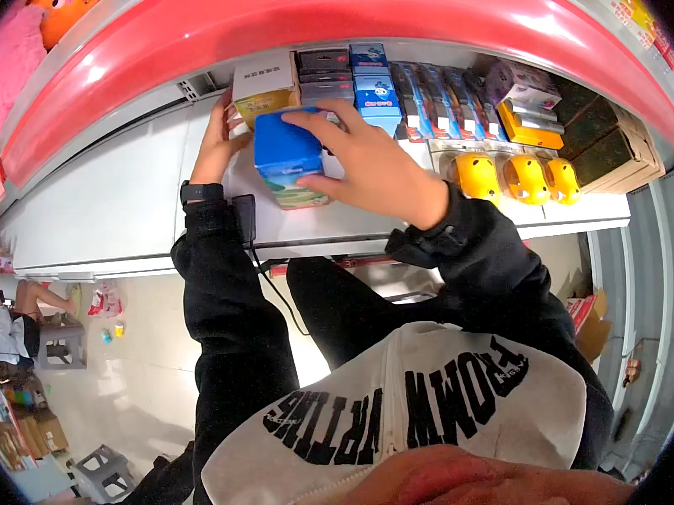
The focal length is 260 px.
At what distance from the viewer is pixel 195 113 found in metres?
0.416

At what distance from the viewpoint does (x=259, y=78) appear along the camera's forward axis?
0.279m

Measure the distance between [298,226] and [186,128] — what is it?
318 mm

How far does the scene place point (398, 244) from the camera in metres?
0.285

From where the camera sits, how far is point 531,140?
383 millimetres

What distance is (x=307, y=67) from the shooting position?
0.315 meters

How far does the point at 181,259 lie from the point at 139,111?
357 mm

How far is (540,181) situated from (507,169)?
68mm

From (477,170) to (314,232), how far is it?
26.8 cm

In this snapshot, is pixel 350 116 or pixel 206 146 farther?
pixel 206 146

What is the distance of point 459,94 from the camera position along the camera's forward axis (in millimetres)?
408

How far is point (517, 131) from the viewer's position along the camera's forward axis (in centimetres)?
37.2

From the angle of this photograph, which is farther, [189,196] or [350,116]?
[189,196]

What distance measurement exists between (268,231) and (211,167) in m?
0.131

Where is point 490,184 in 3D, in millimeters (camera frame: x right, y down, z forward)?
(232, -100, 332)

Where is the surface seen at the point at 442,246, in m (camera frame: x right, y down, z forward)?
(0.110, -0.005, 0.256)

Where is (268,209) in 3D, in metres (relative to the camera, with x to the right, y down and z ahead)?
(-0.106, -0.067, 0.389)

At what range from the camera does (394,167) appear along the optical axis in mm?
223

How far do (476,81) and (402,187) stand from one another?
1.398ft

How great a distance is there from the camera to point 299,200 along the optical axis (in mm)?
352
